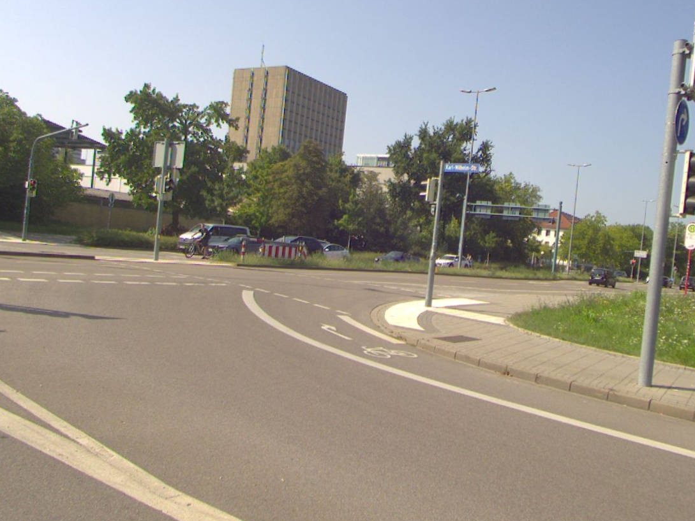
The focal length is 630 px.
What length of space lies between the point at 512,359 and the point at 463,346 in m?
1.01

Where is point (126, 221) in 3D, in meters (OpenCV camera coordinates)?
(-20.65, -3.51, 59.89)

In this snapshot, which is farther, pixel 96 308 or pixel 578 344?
pixel 578 344

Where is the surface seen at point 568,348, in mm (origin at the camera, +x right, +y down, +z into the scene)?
(3937, 1512, 11071)

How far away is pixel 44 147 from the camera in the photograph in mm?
37560

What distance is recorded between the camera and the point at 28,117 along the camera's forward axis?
3766 centimetres

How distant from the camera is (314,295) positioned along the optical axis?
619 inches

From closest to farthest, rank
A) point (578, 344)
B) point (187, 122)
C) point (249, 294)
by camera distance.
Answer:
1. point (578, 344)
2. point (249, 294)
3. point (187, 122)

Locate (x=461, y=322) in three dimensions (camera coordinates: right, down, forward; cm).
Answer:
(246, 129, 1346)

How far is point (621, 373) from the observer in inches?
369

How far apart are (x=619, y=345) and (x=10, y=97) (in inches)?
1649

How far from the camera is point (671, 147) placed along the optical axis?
8.45m

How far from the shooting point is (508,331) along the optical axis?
12.7 meters

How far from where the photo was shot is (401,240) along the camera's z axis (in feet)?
250

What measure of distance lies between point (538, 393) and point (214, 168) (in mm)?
44584

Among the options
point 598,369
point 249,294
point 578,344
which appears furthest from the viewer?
point 249,294

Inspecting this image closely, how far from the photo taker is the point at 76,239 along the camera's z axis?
1425 inches

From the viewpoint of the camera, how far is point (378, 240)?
248ft

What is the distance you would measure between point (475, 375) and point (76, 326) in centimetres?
544

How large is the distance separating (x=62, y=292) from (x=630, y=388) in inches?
377

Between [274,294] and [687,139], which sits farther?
[274,294]

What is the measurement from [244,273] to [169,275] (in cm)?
424
